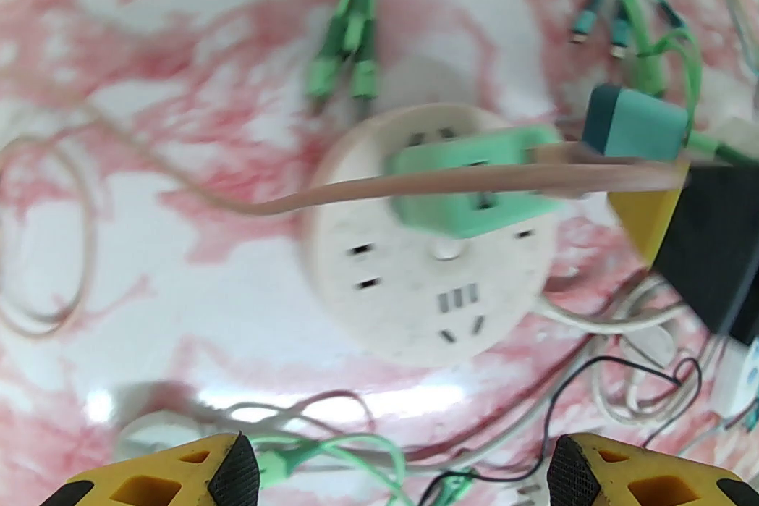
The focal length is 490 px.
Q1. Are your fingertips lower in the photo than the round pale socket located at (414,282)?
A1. yes

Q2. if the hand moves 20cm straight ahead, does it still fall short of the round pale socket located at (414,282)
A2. no

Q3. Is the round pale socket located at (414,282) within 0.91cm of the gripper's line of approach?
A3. no

